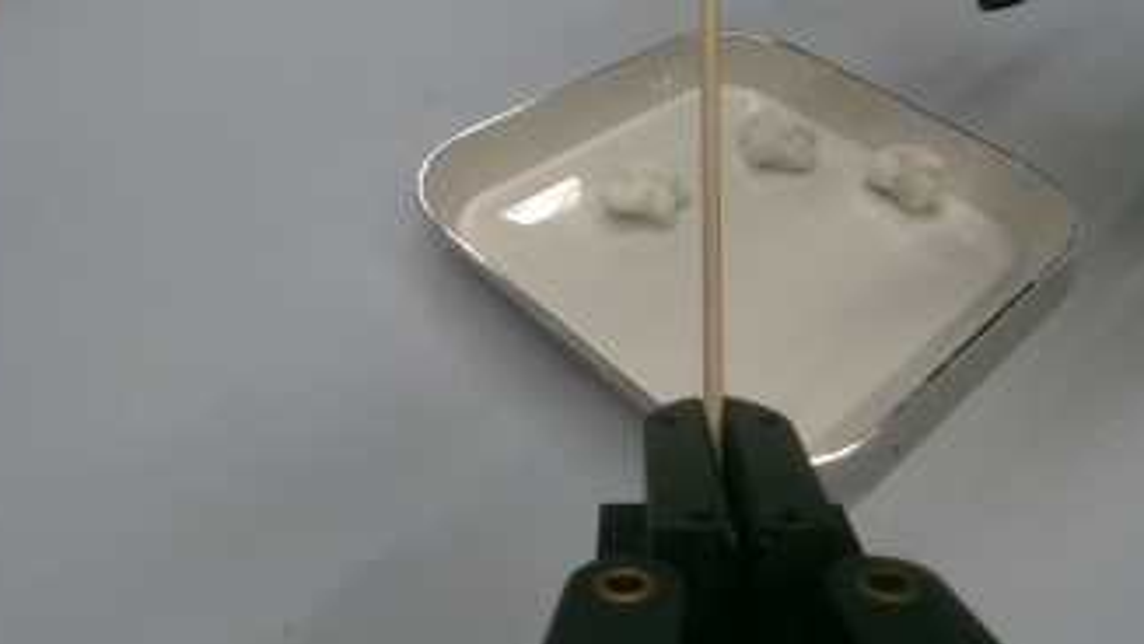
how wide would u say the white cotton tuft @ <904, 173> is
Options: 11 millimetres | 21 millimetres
21 millimetres

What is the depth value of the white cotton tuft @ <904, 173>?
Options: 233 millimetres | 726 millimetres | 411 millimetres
233 millimetres

